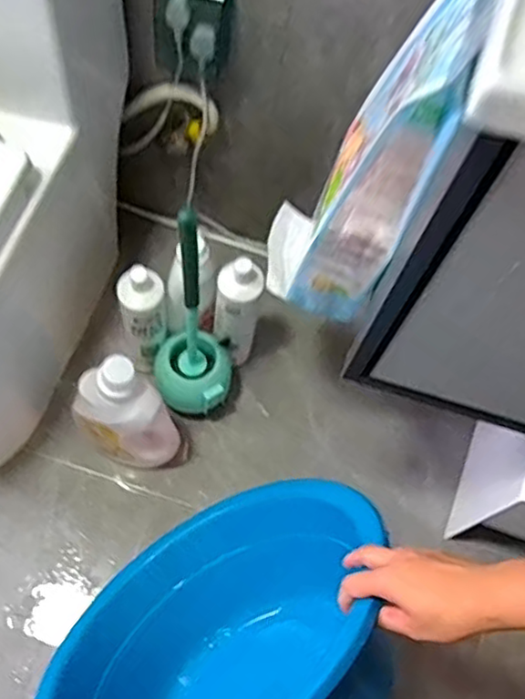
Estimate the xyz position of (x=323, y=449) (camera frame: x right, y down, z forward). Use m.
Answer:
(0.108, 0.193, 1.242)

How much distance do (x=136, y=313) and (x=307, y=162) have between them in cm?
38.9

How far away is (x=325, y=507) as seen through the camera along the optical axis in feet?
2.500

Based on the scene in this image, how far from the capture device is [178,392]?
3.807 ft

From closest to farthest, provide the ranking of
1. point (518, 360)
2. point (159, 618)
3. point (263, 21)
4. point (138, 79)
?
1. point (518, 360)
2. point (159, 618)
3. point (263, 21)
4. point (138, 79)

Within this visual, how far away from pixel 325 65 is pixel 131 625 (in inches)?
32.52

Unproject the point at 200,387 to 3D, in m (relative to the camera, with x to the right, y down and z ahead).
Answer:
(-0.110, 0.072, 1.150)

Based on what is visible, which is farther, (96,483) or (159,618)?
(96,483)

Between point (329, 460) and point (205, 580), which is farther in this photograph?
point (329, 460)

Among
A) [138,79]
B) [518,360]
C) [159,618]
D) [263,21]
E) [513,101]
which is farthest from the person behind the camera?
[138,79]

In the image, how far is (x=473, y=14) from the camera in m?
0.654

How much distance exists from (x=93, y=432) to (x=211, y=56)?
588mm

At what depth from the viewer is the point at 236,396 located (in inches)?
49.25

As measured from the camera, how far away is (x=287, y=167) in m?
1.233

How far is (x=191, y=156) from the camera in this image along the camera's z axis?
4.027ft

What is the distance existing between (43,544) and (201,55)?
2.673 feet

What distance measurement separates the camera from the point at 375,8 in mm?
978

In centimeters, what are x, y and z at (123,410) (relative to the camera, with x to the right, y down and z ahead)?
(-21.2, 9.5, 98.3)

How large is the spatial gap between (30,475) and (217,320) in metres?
0.441

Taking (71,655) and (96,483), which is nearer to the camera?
(71,655)

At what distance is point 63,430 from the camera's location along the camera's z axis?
3.944 feet

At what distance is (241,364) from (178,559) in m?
0.466

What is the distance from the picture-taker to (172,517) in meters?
1.153
